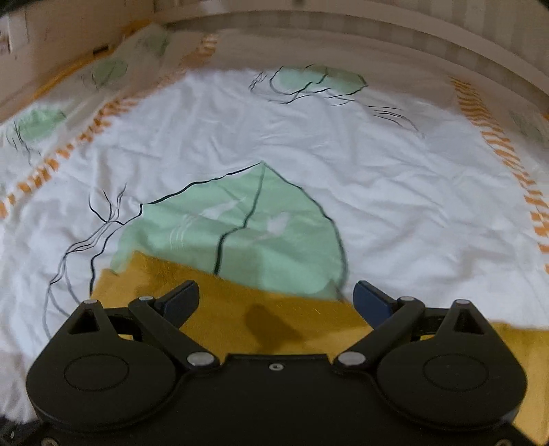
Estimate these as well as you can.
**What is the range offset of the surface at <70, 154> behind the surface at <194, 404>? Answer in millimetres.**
306 mm

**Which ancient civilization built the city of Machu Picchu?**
The Inca

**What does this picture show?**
A black gripper is held over a rumpled white cloth printed with green, mustard and orange shapes and black lines.

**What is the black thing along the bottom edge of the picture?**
A robot gripper

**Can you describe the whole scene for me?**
A white fabric with a bold abstract print covers most of the view, with pale green patches, mustard areas, orange stripes and thin black lines. A black two-part gripper reaches in from the bottom. Along the top, a pale curved edge runs behind the cloth.

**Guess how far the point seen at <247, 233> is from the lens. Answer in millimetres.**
209 mm

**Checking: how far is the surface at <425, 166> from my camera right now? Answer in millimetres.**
287 mm

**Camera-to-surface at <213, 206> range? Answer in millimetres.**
255 mm

